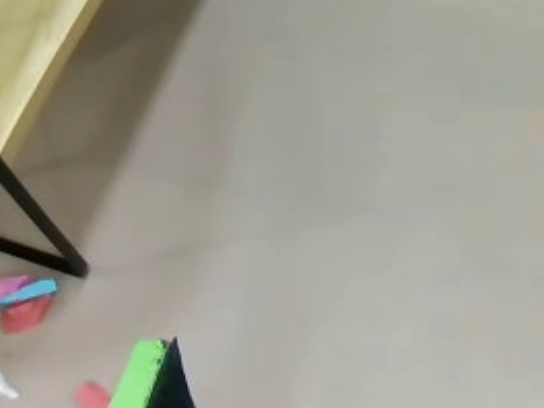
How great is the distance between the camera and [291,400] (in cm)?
49.5

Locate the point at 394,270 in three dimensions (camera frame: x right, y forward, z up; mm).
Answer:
(86, 528, -48)

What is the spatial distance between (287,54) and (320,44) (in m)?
0.03

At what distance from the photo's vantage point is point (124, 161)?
60.1 cm

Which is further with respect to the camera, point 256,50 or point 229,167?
point 256,50

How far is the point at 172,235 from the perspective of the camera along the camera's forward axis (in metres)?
0.56

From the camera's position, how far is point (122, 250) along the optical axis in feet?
1.85

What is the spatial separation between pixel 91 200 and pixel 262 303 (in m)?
0.17

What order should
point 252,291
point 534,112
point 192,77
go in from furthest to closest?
point 192,77
point 534,112
point 252,291

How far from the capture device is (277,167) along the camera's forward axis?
57.9 centimetres

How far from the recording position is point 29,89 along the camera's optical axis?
440 millimetres

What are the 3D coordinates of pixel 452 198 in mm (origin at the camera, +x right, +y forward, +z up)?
(134, 547, 3)

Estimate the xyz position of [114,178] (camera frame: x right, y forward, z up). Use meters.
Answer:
(-0.127, 0.594, 0.019)

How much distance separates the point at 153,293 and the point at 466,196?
242 mm

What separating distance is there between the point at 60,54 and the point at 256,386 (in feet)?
0.83

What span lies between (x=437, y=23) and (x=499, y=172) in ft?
0.51

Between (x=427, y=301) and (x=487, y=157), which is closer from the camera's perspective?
(x=427, y=301)

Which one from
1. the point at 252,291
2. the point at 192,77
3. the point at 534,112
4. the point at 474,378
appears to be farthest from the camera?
the point at 192,77

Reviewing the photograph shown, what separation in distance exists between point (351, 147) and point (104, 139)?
0.672 feet

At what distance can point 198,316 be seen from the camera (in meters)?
0.53

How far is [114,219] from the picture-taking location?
57.7 cm

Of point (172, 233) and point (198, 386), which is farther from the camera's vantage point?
point (172, 233)

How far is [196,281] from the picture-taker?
0.54 m
